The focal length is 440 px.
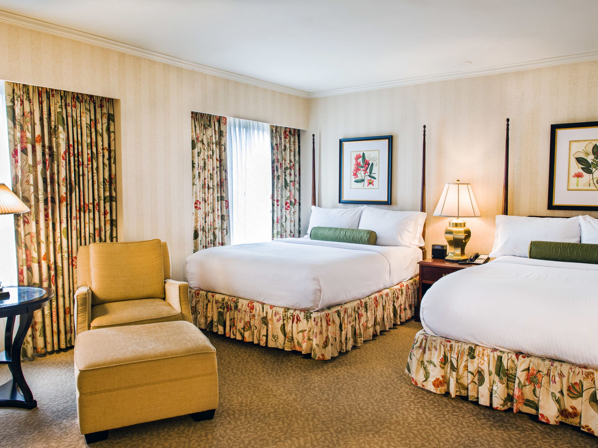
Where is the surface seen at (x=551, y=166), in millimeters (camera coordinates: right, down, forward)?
(2441, -555, 4238)

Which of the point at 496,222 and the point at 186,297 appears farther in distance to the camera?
the point at 496,222

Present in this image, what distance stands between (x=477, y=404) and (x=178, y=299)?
6.96ft

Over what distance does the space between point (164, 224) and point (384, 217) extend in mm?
2316

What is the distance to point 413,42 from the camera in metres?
3.74

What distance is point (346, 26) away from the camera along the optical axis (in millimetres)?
3363

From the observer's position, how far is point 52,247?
3.55 m

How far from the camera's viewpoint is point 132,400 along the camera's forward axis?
7.57 ft

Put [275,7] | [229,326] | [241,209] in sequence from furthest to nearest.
[241,209] > [229,326] > [275,7]

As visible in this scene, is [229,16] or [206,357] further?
[229,16]

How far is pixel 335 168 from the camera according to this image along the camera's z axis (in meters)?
5.75

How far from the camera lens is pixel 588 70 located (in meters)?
4.06

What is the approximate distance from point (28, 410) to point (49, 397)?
16 cm

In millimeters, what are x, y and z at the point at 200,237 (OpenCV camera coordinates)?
(-1057, 141, 4699)

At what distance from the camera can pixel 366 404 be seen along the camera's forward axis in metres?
2.72

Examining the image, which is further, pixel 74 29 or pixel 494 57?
pixel 494 57

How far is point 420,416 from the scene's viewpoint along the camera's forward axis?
2.58 m

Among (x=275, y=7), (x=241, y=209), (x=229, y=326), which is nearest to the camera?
(x=275, y=7)

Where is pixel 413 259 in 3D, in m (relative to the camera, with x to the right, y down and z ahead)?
(1.19, 0.36, 4.55)

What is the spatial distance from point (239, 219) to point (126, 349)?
2.95 m

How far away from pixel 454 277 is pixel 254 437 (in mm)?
1617

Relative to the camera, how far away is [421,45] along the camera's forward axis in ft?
12.5

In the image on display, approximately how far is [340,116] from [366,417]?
3982 mm
